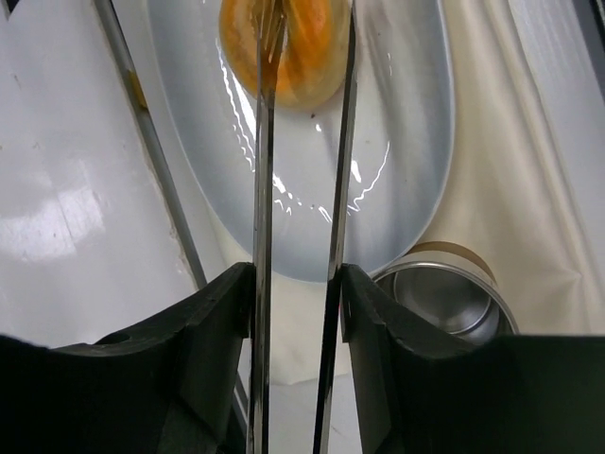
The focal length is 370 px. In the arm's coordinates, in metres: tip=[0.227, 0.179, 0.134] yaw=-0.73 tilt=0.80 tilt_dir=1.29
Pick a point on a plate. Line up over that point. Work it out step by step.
Plate: at (404, 125)
Spot straight below the gripper: (365, 231)
Offset right in the image ≈ 0.021 m
Offset up in the image ≈ 0.065 m
Image right, in the arm's axes = (cos(yaw), sin(yaw)) = (cos(-0.73), sin(-0.73)) = (0.745, -0.667)
Image up, in the arm's axes = (-sin(yaw), cos(yaw)) = (0.667, 0.745)
Move = offset right * image right + offset up * image up = 0.021 * (0.745, -0.667) + 0.065 * (0.667, 0.745) = (0.059, 0.034) m
Goal = tip + move = (0.227, 0.179) + (0.059, 0.034) = (0.286, 0.213) m
Distance to move = sqrt(0.059^2 + 0.034^2) = 0.068 m
Lined up already (within 0.02 m)? 0.068 >= 0.02, so no
